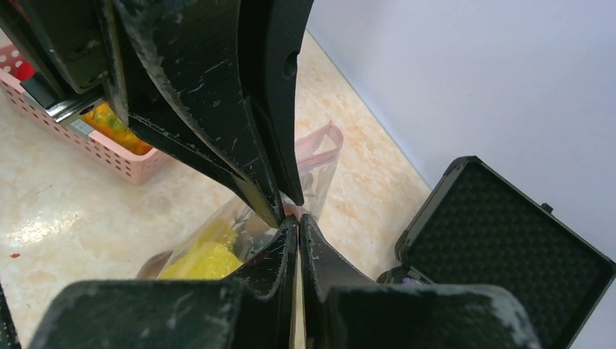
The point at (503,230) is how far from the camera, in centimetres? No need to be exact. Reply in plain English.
In camera coordinates, the point at (503,230) has a depth of 53 cm.
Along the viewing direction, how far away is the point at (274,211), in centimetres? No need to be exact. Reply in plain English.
The camera is separated from the point at (274,211) by 14 cm.
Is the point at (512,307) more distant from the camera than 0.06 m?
no
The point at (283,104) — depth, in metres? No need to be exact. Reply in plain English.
The range from the camera to the point at (283,104) is 0.11 m.
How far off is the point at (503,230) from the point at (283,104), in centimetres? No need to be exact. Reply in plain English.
The 3D distance between the point at (283,104) and the point at (503,230) comes to 55 cm.
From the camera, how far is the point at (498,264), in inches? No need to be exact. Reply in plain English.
Measured from the camera, the point at (498,264) is 21 in away.
